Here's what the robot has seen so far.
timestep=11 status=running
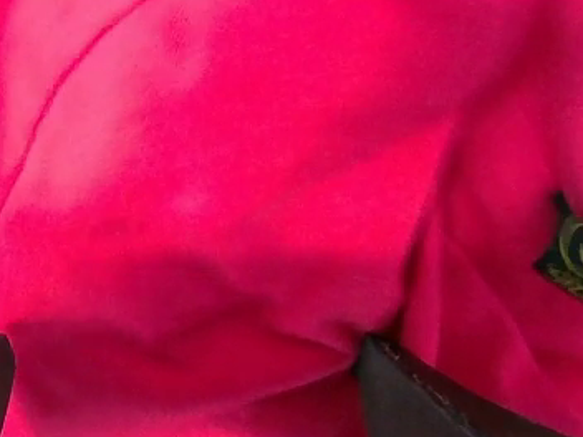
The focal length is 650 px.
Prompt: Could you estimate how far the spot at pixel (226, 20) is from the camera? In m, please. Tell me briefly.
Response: About 0.126 m from the camera.

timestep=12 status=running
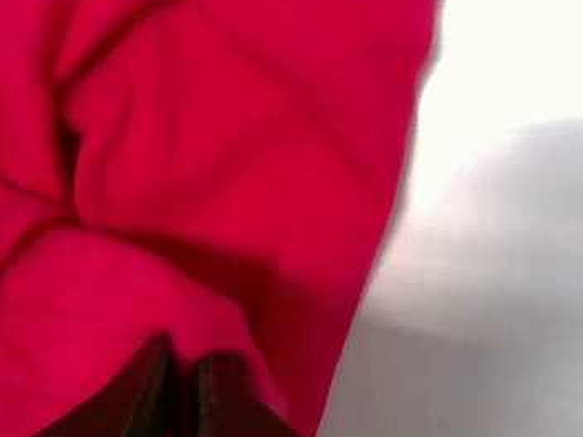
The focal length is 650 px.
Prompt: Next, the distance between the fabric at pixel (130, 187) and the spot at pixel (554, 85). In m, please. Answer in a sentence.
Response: I get 0.113 m.

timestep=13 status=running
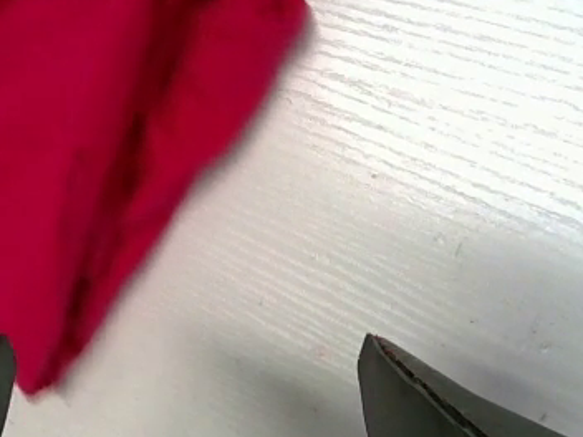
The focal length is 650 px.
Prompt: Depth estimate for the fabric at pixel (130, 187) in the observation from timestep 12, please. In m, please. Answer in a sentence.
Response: It's 0.188 m away.

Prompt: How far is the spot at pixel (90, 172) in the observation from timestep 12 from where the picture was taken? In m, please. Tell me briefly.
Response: Roughly 0.189 m.

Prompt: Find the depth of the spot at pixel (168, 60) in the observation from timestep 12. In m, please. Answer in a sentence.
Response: That's 0.184 m.

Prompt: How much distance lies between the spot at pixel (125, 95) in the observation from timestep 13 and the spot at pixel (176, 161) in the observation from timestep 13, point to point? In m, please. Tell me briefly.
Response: Around 0.031 m, point to point.

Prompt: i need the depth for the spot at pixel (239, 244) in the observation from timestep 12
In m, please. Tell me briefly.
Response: Around 0.182 m.

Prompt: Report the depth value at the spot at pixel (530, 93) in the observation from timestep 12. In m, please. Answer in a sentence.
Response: It's about 0.165 m away.

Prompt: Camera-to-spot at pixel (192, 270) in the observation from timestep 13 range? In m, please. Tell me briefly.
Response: 0.259 m.

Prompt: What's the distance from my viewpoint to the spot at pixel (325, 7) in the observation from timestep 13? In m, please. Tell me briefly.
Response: Approximately 0.241 m.

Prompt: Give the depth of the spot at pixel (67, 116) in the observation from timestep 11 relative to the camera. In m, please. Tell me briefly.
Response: Around 0.133 m.

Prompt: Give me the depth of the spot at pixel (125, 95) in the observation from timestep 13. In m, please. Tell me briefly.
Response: 0.243 m or so.

